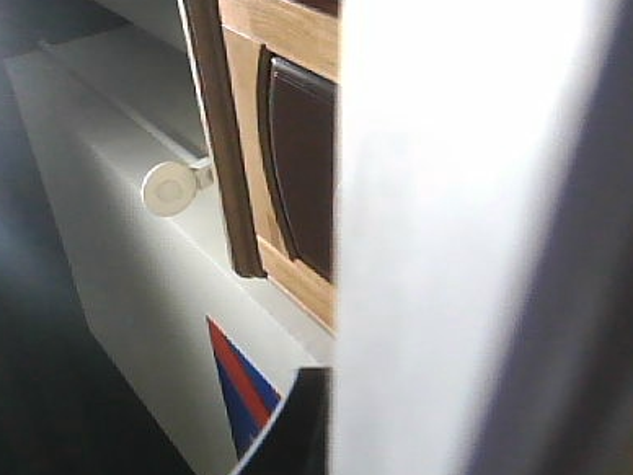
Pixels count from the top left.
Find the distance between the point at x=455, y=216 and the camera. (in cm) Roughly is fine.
5 cm
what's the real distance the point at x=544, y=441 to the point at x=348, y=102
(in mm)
31 mm
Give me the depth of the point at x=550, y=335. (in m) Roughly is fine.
0.05 m
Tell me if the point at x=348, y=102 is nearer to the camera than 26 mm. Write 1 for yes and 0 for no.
0
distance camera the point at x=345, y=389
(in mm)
94 mm
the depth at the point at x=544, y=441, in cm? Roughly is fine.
6 cm
